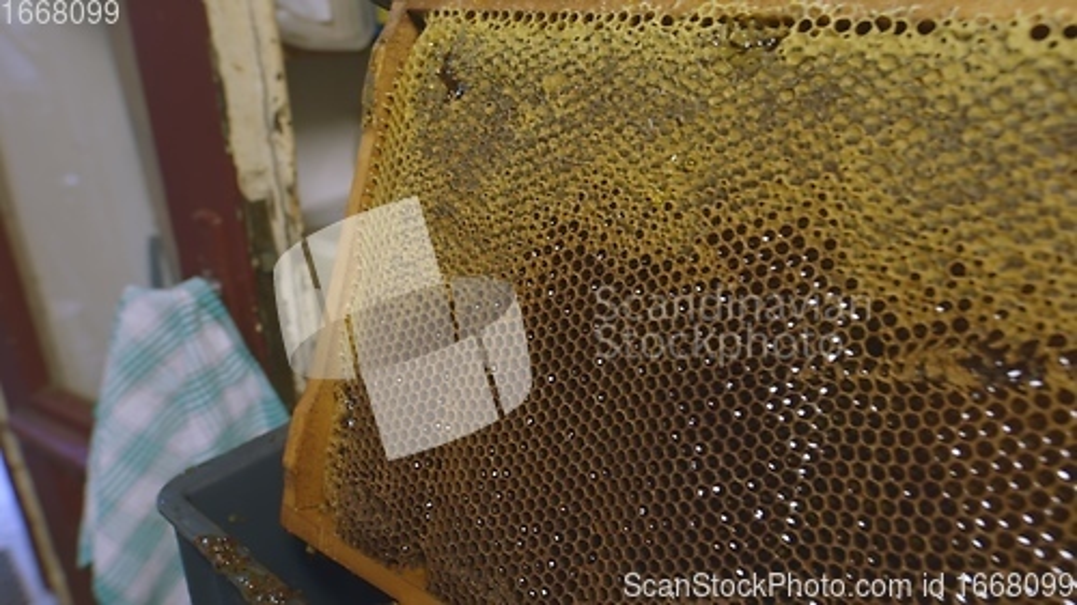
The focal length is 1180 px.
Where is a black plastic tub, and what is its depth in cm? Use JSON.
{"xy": [250, 535], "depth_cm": 43.5}
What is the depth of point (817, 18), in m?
0.310
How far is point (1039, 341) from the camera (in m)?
0.287
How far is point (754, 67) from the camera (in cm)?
31.7
